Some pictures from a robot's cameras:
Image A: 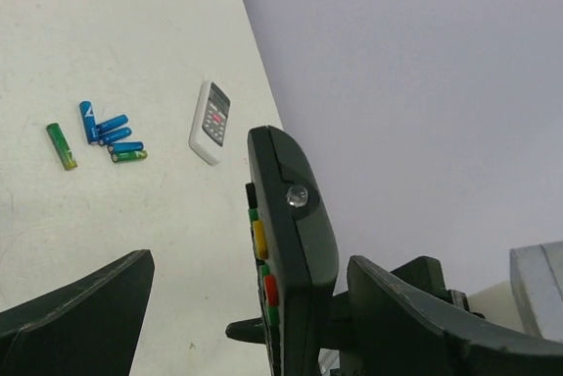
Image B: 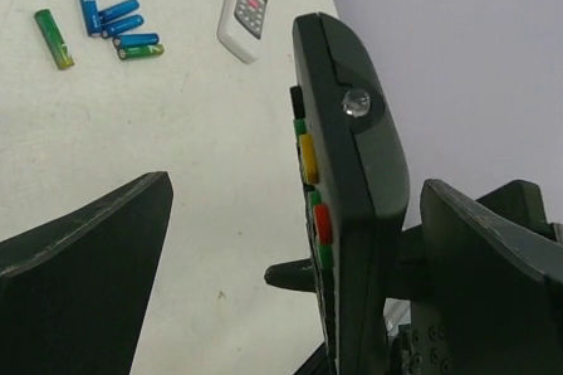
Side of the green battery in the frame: left.
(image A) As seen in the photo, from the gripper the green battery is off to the left.
